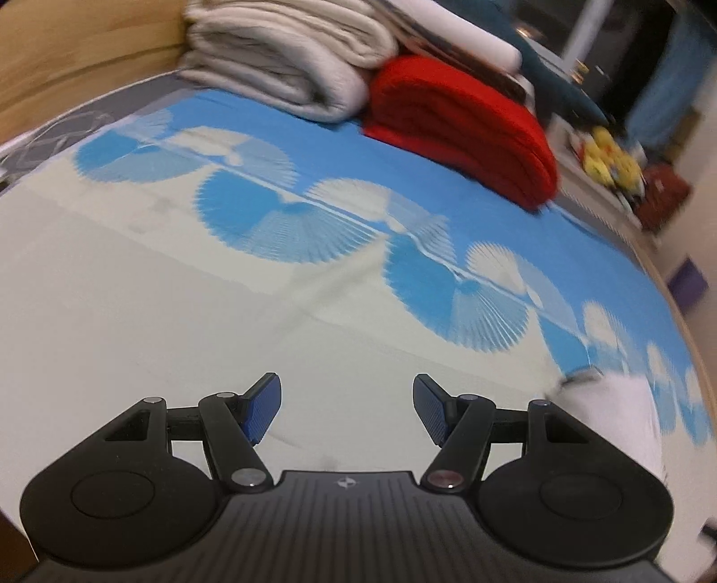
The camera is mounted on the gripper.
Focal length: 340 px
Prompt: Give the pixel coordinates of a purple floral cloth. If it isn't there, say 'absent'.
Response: absent

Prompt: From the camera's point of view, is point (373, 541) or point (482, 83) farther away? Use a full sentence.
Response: Comparing point (482, 83) with point (373, 541), the object at greater depth is point (482, 83).

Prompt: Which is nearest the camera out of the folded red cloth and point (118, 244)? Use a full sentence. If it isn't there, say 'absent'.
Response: In this photo, of the folded red cloth and point (118, 244), the one closer to the camera is point (118, 244).

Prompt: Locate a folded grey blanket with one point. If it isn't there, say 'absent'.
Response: (278, 63)

